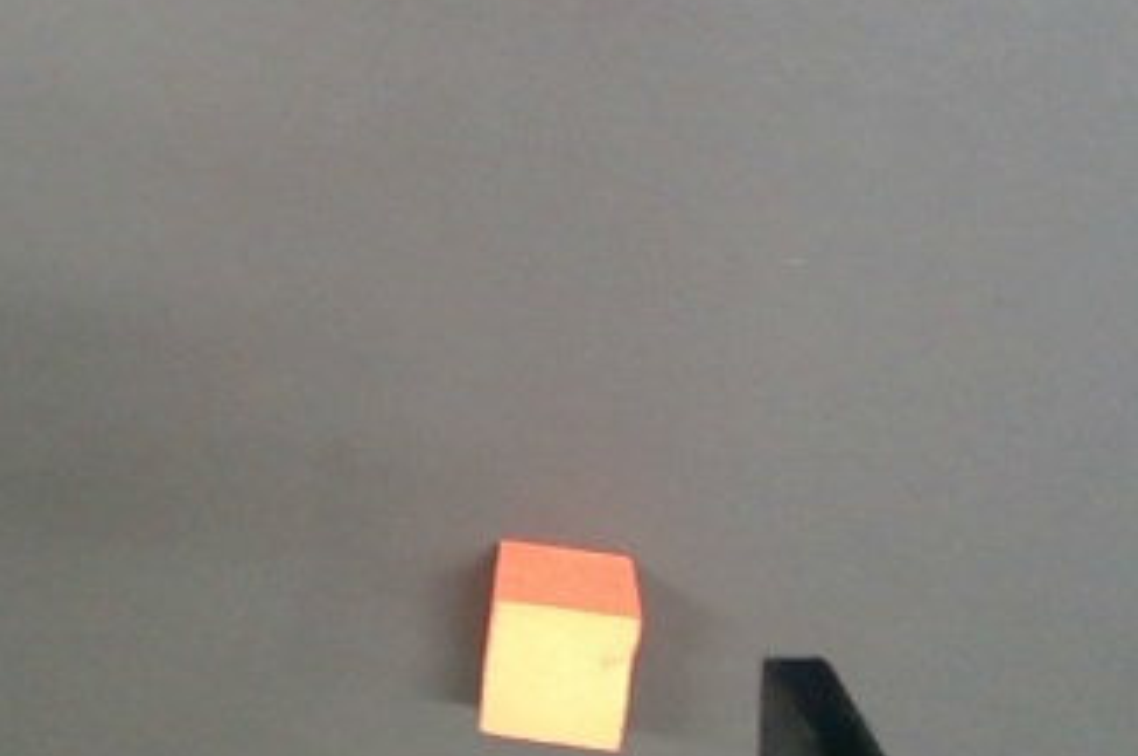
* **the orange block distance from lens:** 22.5 inches
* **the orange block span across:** 2.4 inches
